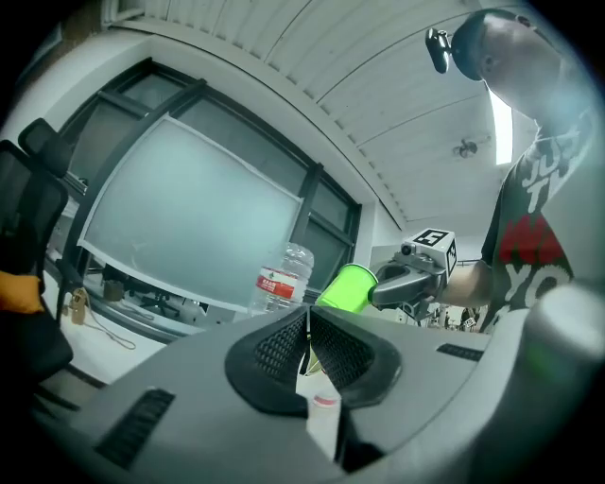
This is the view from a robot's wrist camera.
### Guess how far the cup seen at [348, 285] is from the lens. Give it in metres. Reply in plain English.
It's about 0.2m away.

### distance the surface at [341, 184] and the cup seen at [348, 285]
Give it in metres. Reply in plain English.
I get 2.0m.

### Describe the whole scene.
The view is a wide fisheye shot with the gripper's dark textured fingers at the bottom centre, and a clear bottle with a red label and a bright green cup just beyond them. On the right, a person in a dark T-shirt with white and red lettering works with a second gripper that has a black-and-white marker block on it. Behind are large dark-framed windows, a big pale panel, a black office chair on the left and a white ceiling with a bright light.

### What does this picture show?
A fisheye view past a gripper's black jaws shows a room where a person uses another hand-held gripper near a bright green cup and a clear plastic bottle.

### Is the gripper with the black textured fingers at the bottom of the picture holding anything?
Nothing clearly in its grip

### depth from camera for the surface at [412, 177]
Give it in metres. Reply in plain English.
I'd estimate 1.7m.

